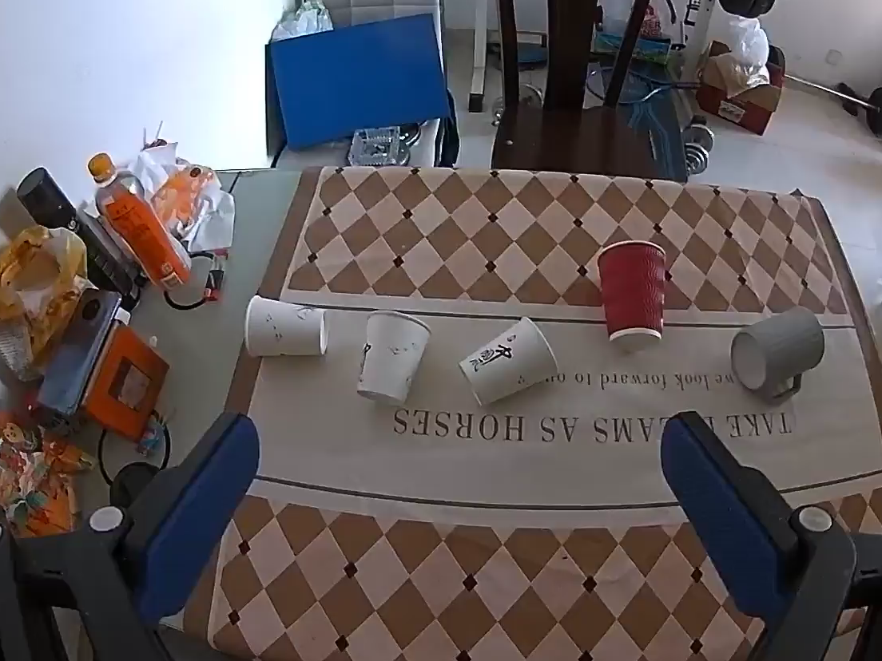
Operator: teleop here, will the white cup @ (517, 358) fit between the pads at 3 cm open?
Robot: no
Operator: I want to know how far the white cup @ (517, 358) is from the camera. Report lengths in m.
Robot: 0.503 m
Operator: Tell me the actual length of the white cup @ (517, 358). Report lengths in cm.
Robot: 9.1 cm
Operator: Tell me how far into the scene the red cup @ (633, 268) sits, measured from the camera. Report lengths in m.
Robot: 0.548 m
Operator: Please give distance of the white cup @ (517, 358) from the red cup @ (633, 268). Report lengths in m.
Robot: 0.177 m
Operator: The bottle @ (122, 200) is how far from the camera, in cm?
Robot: 49.2 cm
